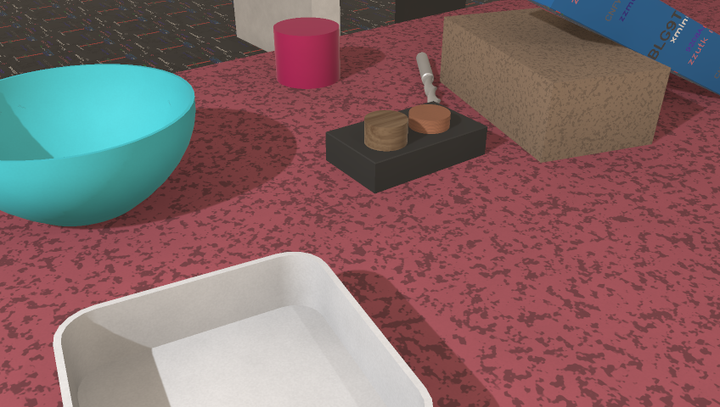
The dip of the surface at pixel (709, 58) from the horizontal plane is 90°.
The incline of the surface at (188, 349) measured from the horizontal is 0°.
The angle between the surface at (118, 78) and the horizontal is 81°.
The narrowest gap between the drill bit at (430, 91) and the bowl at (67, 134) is 5.9 inches.
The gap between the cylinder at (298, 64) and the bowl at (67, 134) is 4.5 inches.
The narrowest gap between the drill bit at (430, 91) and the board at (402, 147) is 0.5 inches.
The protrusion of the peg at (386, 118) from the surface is 0.5 inches.
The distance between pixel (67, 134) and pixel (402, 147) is 6.9 inches.
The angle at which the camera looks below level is 31°.
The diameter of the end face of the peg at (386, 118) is 0.9 inches.
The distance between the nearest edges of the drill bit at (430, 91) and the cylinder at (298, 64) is 2.2 inches.
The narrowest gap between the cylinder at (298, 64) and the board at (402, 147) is 3.6 inches.
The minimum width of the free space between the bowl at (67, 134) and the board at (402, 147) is 2.7 inches.
